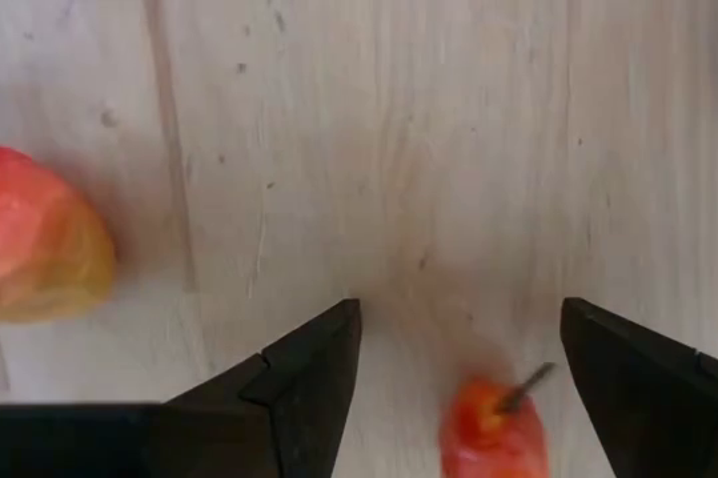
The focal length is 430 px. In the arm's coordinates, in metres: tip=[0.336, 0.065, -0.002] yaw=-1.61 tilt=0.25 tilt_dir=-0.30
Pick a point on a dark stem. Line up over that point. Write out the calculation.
Dark stem: at (512, 401)
Spot straight below the gripper: (457, 312)
Offset right in the picture ~ 0.013 m
Offset up in the picture ~ -0.021 m
Picture right, in the arm's axes = (cos(yaw), sin(yaw)) = (cos(-1.61), sin(-1.61)) = (-0.039, -0.999)
Picture up, in the arm's axes = (-sin(yaw), cos(yaw)) = (0.999, -0.039)
Move = offset right * picture right + offset up * picture up = 0.013 * (-0.039, -0.999) + (-0.021) * (0.999, -0.039) = (-0.021, -0.012) m
Goal = tip + move = (0.336, 0.065) + (-0.021, -0.012) = (0.315, 0.053) m
Distance to move = sqrt((-0.021)**2 + (-0.012)**2) = 0.024 m
Lined up already (within 0.02 m)? 0.024 >= 0.02, so no
